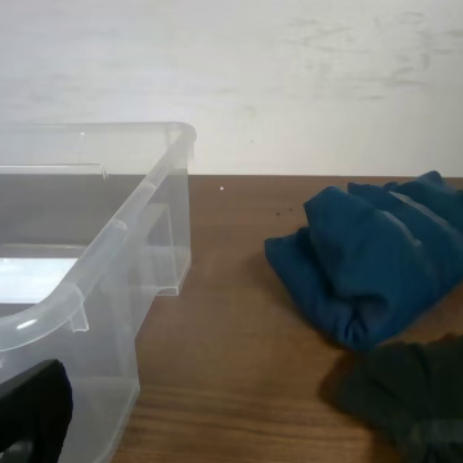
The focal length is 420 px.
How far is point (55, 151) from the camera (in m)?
0.42
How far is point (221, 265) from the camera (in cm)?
42.6
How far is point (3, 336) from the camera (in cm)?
15.7
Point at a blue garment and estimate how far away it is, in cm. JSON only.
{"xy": [395, 238], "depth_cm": 30.6}
